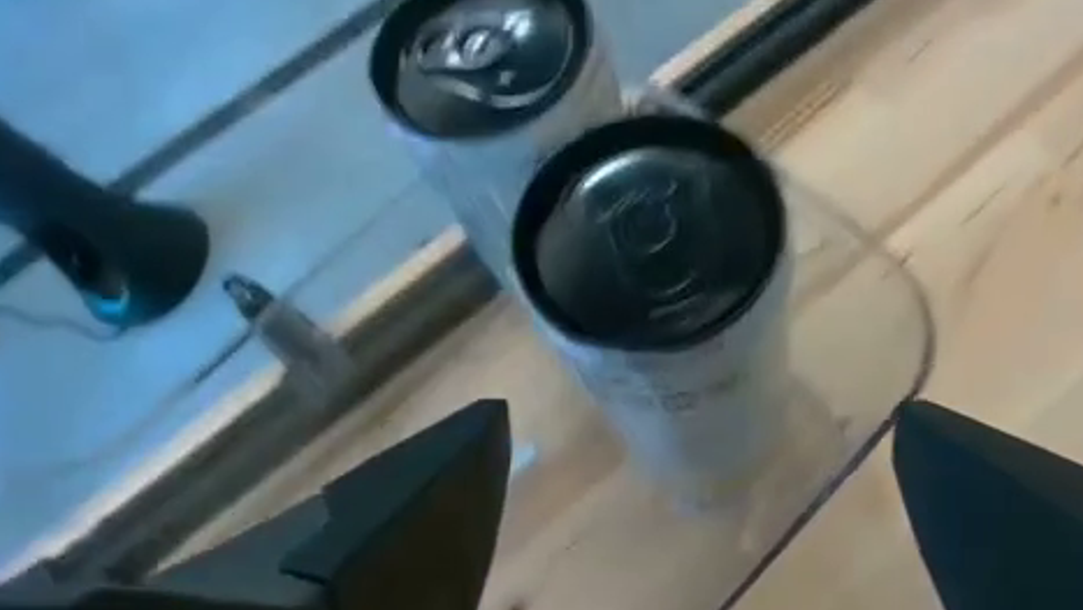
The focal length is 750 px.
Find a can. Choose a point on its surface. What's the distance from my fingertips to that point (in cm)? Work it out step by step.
Where the fingertips would meet: at (715, 437), depth ≈ 11.0 cm
Can: at (492, 68), depth ≈ 17.1 cm
Forward = object depth - fingertip depth = 17.1 - 11.0 = 6.1 cm
Right of the fingertips ≈ -4.5 cm
Down from the fingertips ≈ -7.3 cm
Distance = √(forward² + right² + down²) = √(6.1² + (-4.5)² + (-7.3)²) = 10.5 cm
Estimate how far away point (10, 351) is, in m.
1.502
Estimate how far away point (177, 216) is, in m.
1.510
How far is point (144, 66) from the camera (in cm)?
181.3
